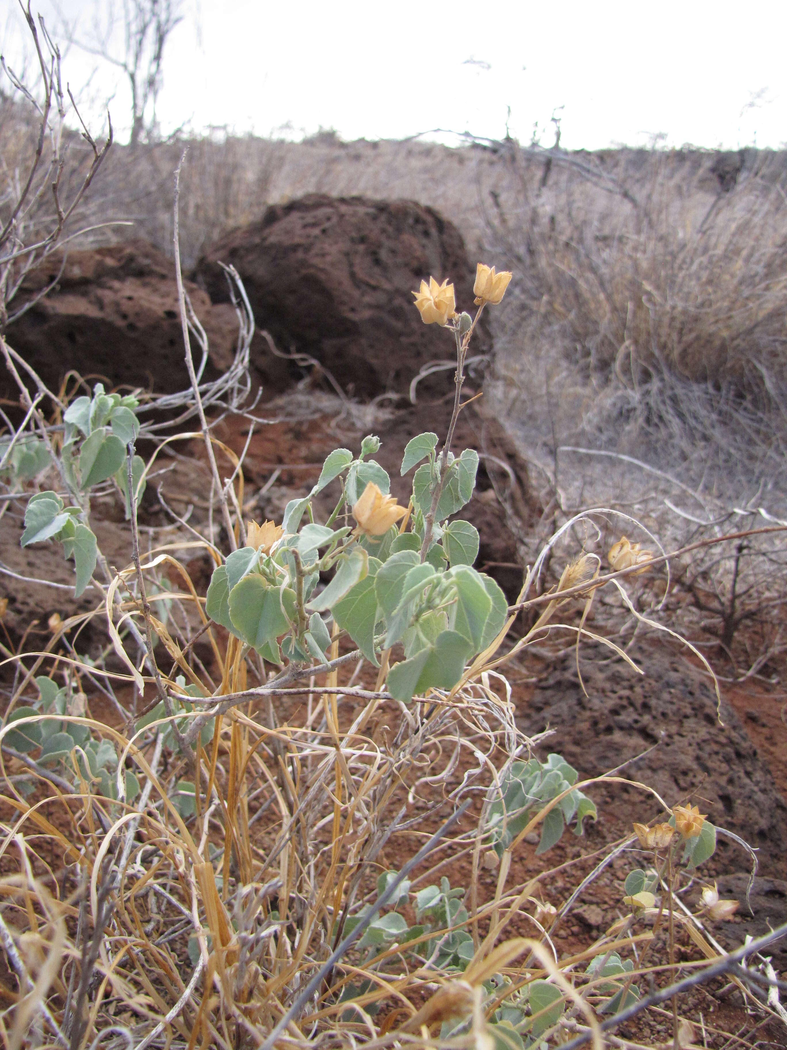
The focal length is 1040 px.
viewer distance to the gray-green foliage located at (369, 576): 66 centimetres
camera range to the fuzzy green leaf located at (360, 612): 65 centimetres
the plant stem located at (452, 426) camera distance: 63 centimetres
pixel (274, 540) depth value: 68 centimetres
